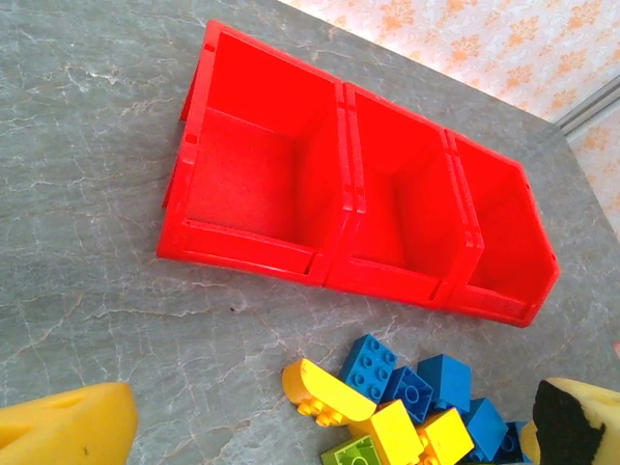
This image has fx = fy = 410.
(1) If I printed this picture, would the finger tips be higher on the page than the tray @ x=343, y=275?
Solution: no
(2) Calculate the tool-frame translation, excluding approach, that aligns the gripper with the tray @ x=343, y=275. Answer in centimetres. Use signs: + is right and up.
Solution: (0.9, -8.1)
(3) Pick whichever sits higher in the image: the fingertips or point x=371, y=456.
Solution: the fingertips
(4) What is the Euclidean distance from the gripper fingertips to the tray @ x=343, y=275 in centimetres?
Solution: 21.8
